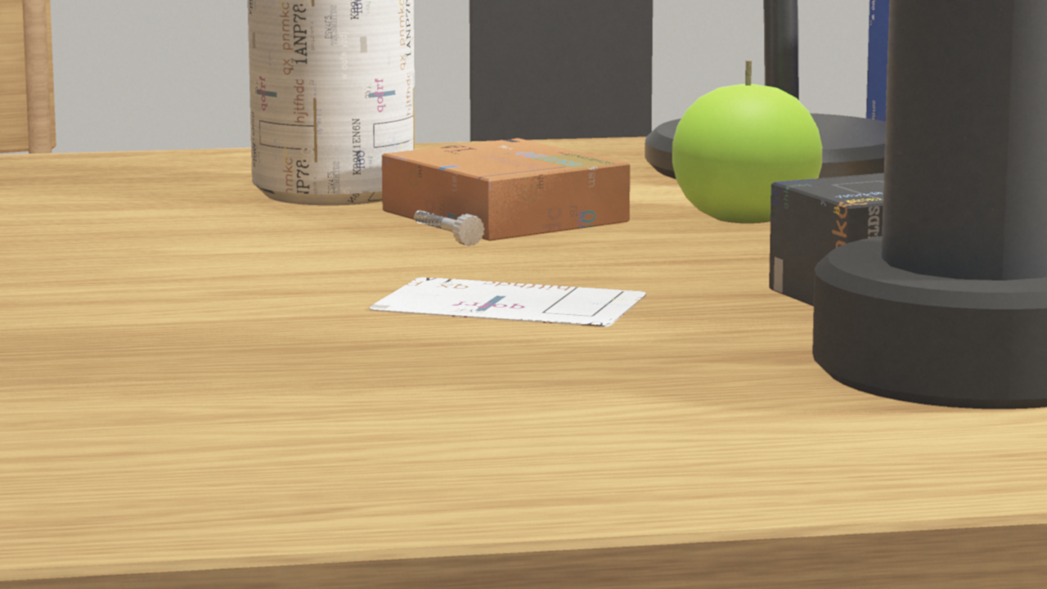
> Is point x=16, y=148 more remote from the camera than the card at x=510, y=302?
(A) Yes
(B) No
A
> Give me the depth of the box at x=508, y=186.
(A) 161.0 cm
(B) 97.1 cm
B
> Could you estimate how far the bolt at x=460, y=227 is from the camera?
(A) 50.8 cm
(B) 95.7 cm
B
> I want to know how far point x=485, y=237 is from the camera.
(A) 204.4 cm
(B) 429.9 cm
(C) 97.2 cm
C
> How much distance separates the camera from point x=979, y=69?
(A) 109.2 cm
(B) 72.0 cm
B
> is point x=415, y=171 more distant from the lens than point x=240, y=150
(A) No
(B) Yes
A
> Can you tell me which is farther away, point x=514, y=285 or point x=622, y=71?
(A) point x=514, y=285
(B) point x=622, y=71
B
